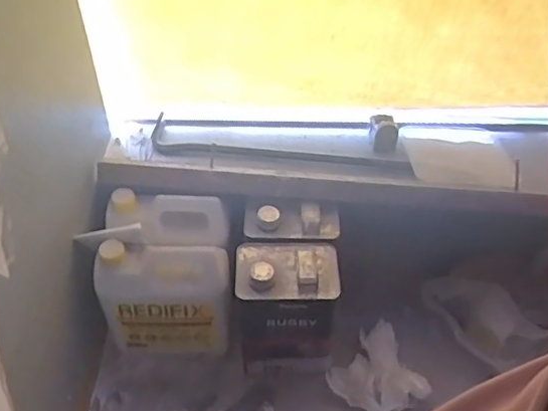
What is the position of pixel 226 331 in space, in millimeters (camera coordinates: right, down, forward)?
(-77, 203, 899)

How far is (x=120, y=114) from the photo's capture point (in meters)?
1.22

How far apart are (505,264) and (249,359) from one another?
47.4 centimetres

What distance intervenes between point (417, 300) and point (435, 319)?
44 mm

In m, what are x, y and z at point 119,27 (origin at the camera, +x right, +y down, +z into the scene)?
(-0.299, -0.343, 1.062)

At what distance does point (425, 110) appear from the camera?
0.99m

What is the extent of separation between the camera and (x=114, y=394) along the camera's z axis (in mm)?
938

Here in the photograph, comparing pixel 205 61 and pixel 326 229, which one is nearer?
pixel 326 229

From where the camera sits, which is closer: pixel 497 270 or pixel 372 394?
pixel 372 394

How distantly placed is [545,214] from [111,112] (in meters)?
0.88

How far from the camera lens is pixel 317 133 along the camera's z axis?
1.00 m

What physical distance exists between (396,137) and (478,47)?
0.19m

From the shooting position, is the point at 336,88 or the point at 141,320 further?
the point at 336,88

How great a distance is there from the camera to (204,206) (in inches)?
35.58

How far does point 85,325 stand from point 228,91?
1.622 ft

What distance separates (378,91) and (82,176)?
517mm

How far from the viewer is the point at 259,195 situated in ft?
3.03

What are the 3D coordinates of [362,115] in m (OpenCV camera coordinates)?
(0.159, -0.164, 1.024)

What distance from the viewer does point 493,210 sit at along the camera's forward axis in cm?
90.9

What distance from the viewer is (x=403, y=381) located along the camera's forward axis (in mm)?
899

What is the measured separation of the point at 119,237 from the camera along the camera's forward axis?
2.787 ft
